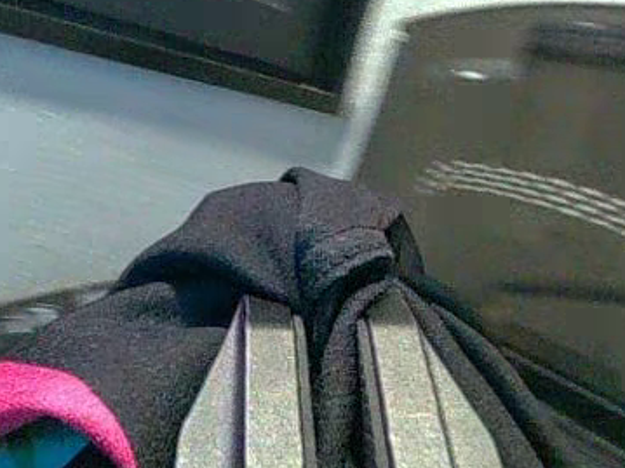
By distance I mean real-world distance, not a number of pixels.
the spot at column 309, row 305 to the spot at column 385, row 86 straight line: 56.3cm
the spot at column 552, row 380 camera range: 50.1cm
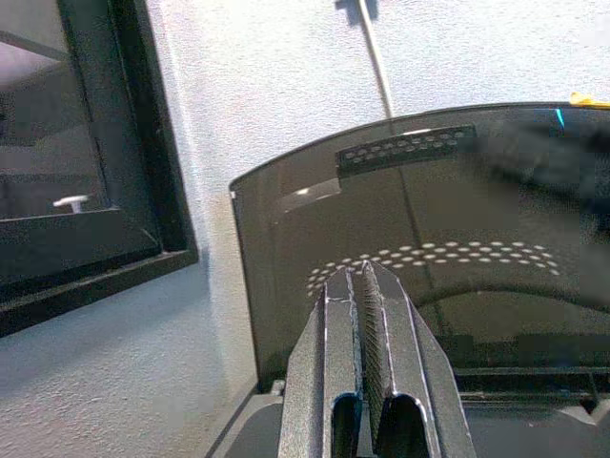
the spot at column 405, row 415 to the spot at column 324, row 68 straight line: 57.8cm
the spot at column 129, row 47 camera range: 55.1cm
